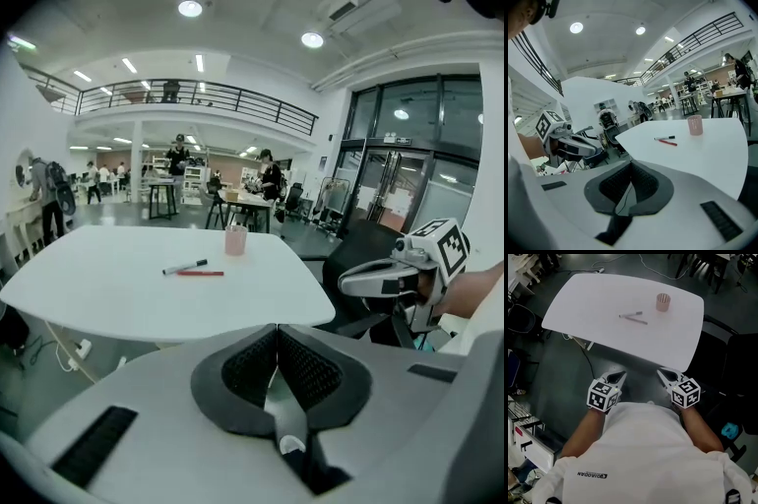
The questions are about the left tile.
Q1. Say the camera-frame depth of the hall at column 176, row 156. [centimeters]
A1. 292.8 cm.

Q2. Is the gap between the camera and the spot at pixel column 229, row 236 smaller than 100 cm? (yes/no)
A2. Yes.

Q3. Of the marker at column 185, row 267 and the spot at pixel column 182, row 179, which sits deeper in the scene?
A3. The spot at pixel column 182, row 179.

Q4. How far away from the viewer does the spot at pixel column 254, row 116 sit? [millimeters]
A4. 3419 mm.

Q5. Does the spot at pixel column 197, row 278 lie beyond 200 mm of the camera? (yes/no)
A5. Yes.

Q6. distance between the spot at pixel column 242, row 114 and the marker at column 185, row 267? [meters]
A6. 4.861 m.

